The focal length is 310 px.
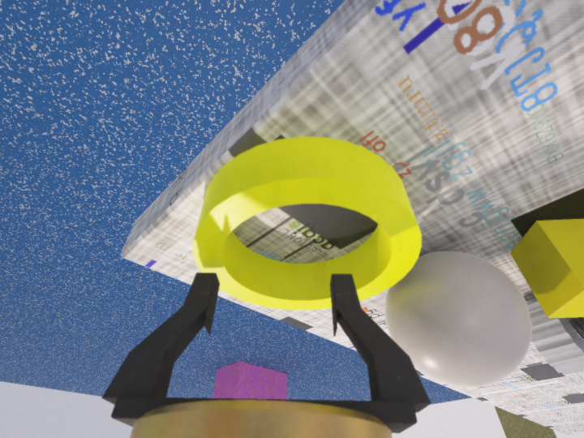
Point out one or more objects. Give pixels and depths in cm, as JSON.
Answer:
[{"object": "ball", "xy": [459, 319], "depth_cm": 13.1}]

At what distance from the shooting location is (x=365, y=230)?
161 mm

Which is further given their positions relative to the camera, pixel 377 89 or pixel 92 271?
pixel 92 271

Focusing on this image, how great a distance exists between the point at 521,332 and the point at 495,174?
0.068m

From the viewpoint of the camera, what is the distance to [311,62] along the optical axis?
0.103 meters

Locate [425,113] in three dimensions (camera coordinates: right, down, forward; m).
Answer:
(0.048, -0.038, 0.111)

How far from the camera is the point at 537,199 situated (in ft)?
0.475

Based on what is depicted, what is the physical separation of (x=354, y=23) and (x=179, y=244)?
132 millimetres

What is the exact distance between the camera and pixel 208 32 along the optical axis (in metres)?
0.764

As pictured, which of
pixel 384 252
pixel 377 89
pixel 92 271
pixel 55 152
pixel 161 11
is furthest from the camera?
pixel 92 271

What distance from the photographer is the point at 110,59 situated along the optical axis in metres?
0.809

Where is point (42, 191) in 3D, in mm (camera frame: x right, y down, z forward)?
(-941, -102, 1161)

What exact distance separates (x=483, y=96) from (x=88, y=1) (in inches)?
36.76

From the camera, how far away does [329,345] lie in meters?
2.427

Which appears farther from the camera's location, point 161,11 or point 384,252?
point 161,11

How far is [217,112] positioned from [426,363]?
919mm

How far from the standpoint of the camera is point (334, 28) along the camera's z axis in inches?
4.05

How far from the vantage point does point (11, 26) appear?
2.460ft
